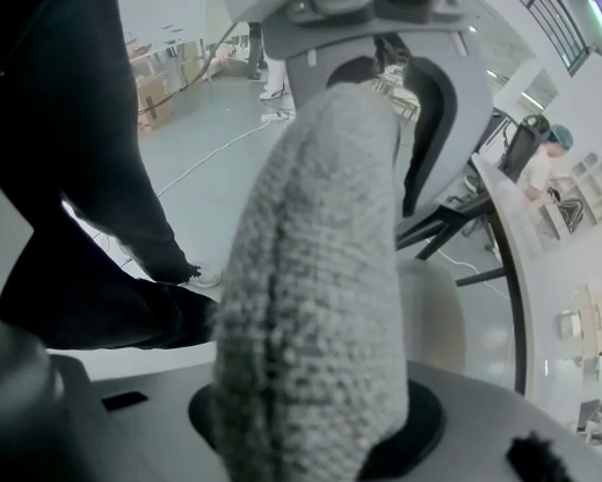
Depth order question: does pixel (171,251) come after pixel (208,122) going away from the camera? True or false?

false

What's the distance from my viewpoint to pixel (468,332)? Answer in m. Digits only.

0.77

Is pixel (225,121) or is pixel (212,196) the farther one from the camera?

pixel (225,121)

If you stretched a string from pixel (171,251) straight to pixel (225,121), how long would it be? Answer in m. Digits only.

1.53

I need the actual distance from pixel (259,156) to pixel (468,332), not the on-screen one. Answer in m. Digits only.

1.96

